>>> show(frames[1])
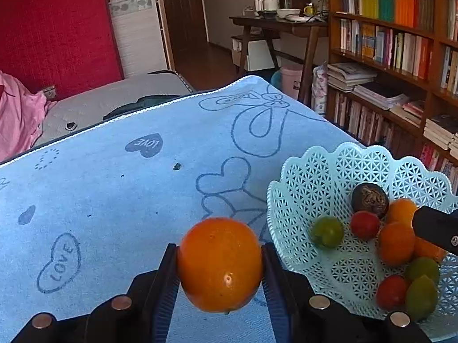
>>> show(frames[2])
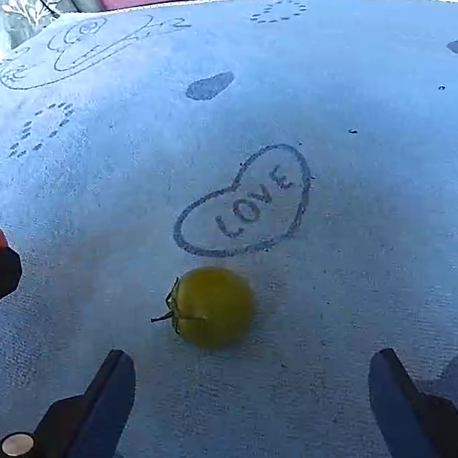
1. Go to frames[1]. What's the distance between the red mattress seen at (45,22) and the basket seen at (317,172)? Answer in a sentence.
The vector from the red mattress seen at (45,22) to the basket seen at (317,172) has a length of 315.5 cm.
